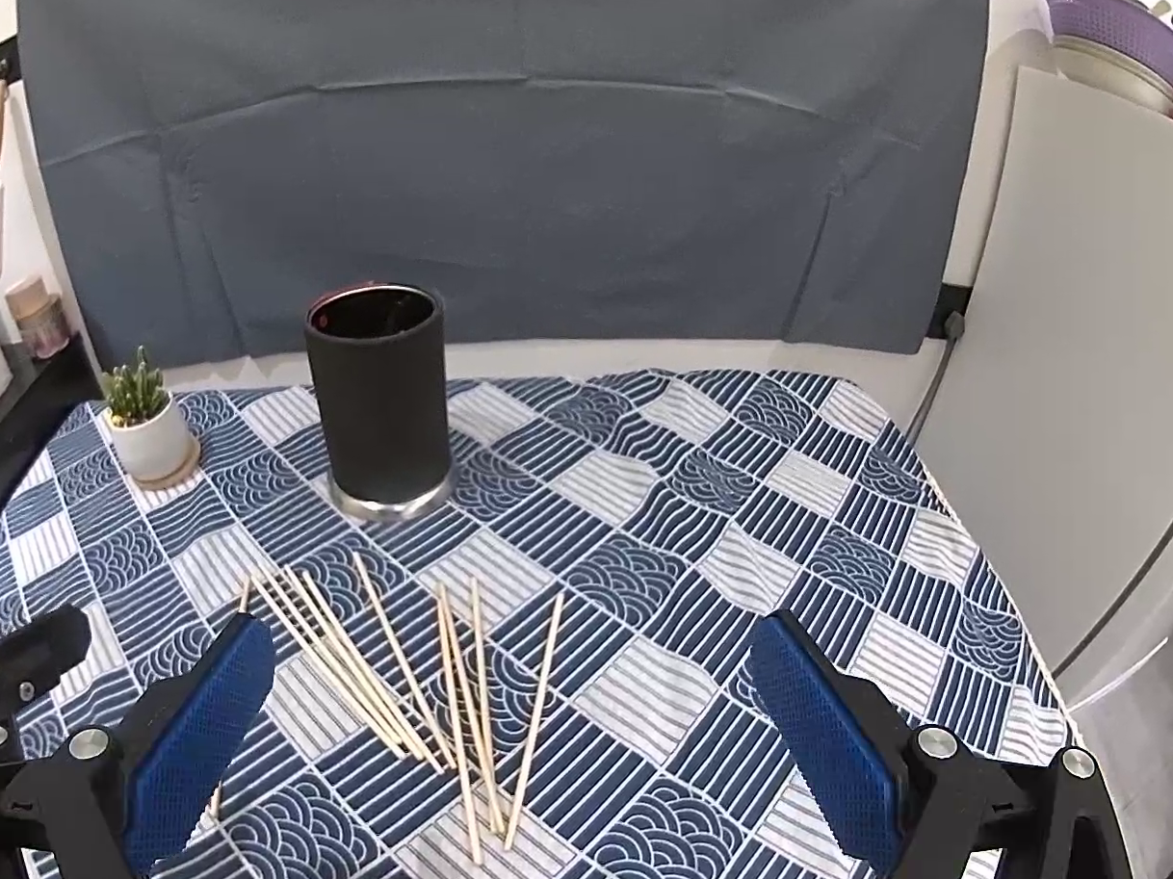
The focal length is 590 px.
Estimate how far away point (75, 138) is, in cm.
47.5
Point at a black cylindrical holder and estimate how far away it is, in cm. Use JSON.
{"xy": [375, 340], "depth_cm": 39.0}
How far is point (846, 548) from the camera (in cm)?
44.8
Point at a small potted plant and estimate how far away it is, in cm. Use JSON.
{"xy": [150, 435], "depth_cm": 46.9}
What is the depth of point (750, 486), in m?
0.510
